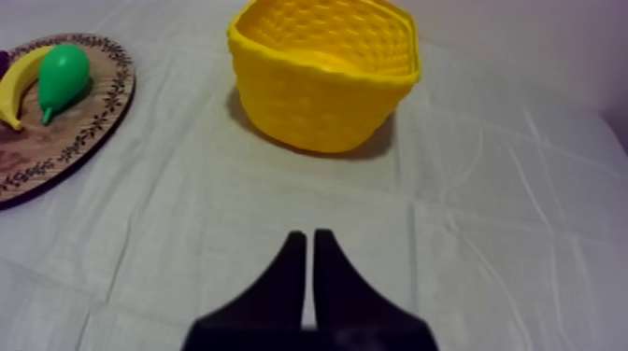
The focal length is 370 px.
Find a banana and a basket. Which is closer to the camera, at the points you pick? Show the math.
Banana: pixel (20, 85), depth ≈ 31.3 cm
Basket: pixel (327, 76), depth ≈ 28.3 cm
Depths: 28.3 < 31.3
Closer: basket
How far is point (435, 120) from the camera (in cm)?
45.2
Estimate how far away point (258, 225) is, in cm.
29.9
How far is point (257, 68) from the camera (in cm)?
29.4
